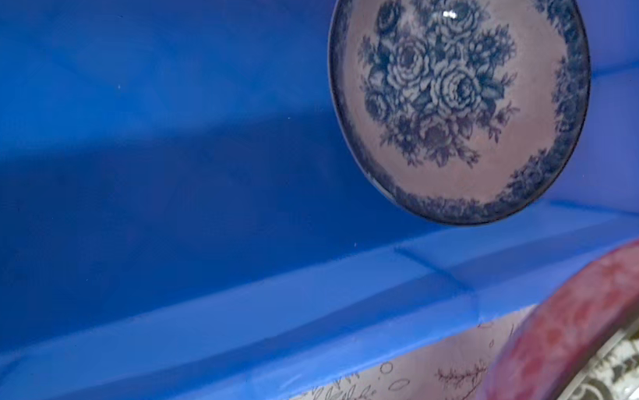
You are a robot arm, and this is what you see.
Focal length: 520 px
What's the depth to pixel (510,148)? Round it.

Its depth is about 24 cm.

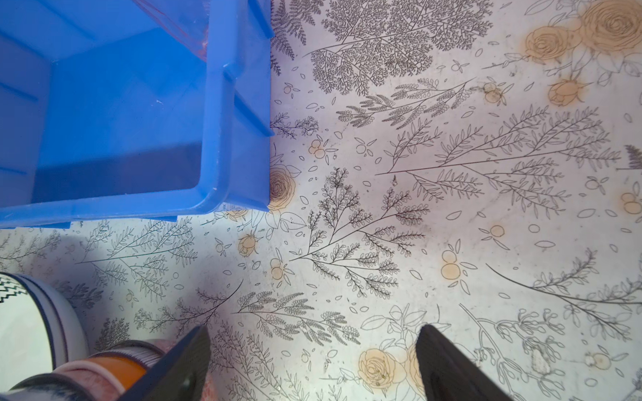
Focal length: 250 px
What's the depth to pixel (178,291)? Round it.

Its depth is about 24 cm.

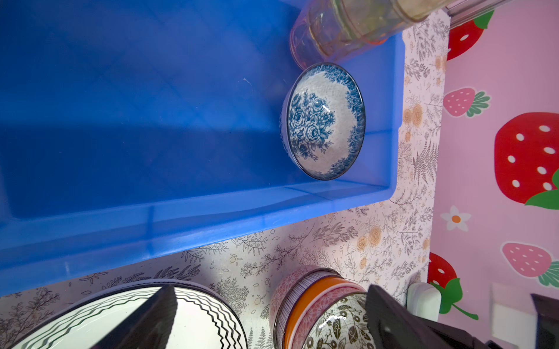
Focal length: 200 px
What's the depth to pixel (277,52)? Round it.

Its depth is about 25 cm.

